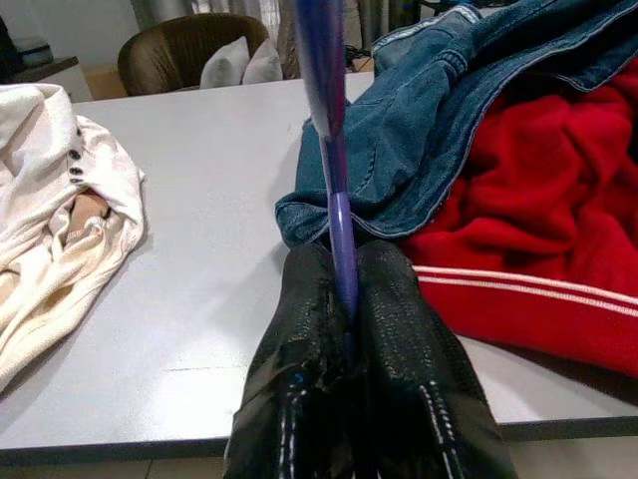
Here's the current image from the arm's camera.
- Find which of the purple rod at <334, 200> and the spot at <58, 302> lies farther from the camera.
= spot at <58, 302>
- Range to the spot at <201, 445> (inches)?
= 7.7
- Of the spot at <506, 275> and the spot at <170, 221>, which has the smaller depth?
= spot at <506, 275>
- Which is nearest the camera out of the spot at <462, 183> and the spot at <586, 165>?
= spot at <586, 165>
